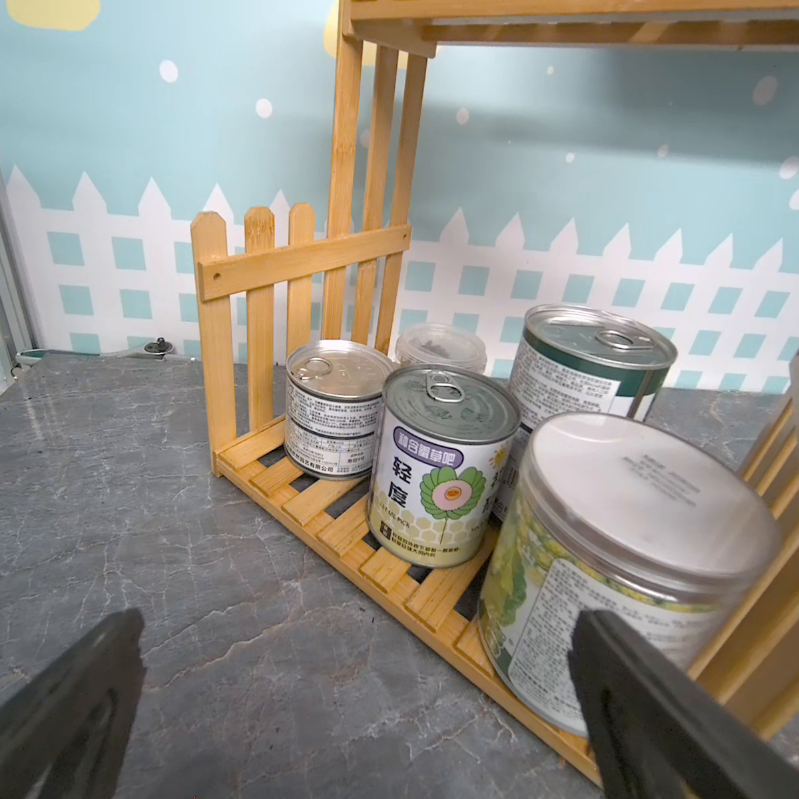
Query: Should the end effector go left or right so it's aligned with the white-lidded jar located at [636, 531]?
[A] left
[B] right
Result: [B] right
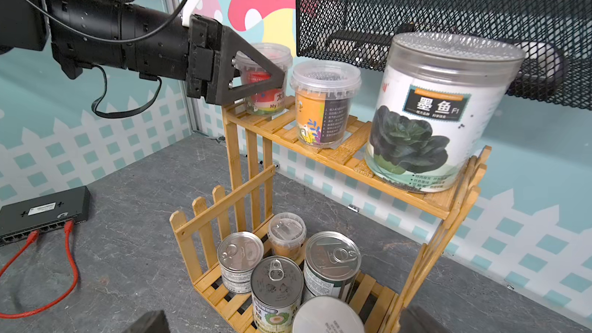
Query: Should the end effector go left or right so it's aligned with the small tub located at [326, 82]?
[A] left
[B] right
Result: [B] right
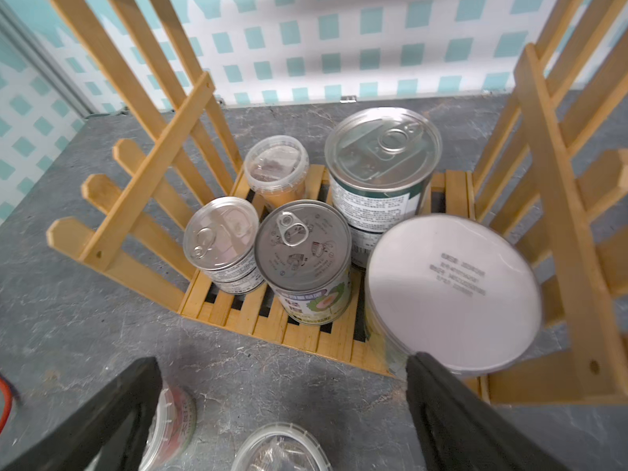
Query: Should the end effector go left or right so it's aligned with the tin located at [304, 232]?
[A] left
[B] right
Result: [B] right
